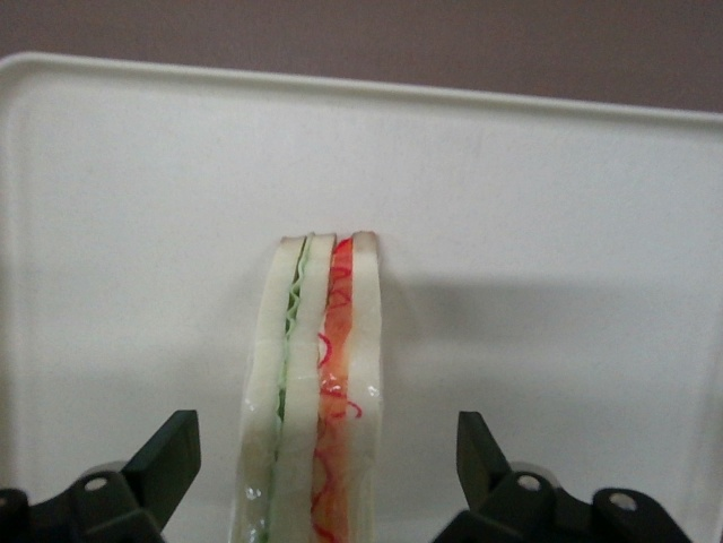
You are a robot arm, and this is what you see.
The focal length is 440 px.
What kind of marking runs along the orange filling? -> Wavy, thin red lines
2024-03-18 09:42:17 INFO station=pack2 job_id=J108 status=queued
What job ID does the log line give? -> J108
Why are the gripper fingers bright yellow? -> They aren't yellow; the gripper fingers are black.
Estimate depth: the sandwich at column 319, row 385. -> 14.2 cm.
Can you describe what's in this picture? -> A wrapped sandwich with green and orange-red fillings is in a pale tray, with two black gripper fingers at the bottom of the view.
